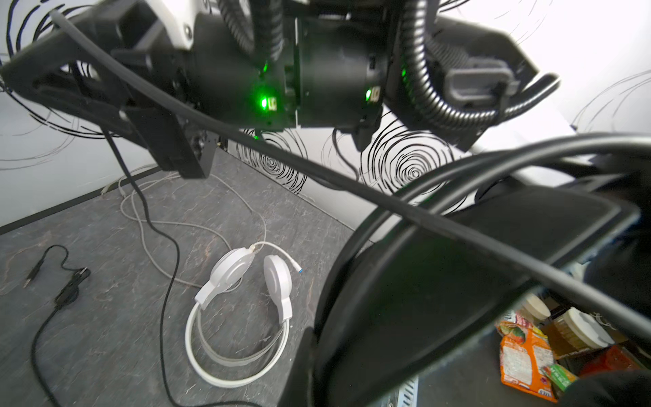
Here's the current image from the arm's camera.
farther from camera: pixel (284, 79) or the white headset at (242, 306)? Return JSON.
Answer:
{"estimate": "white headset at (242, 306)"}
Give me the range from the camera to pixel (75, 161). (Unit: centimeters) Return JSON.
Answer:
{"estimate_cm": 51.3}
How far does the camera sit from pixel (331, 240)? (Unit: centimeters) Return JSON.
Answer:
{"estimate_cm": 69.3}
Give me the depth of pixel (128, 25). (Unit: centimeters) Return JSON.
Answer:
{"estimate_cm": 9.8}
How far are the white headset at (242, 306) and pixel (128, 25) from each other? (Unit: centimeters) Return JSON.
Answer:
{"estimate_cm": 47.2}
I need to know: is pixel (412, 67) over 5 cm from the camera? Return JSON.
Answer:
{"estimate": true}
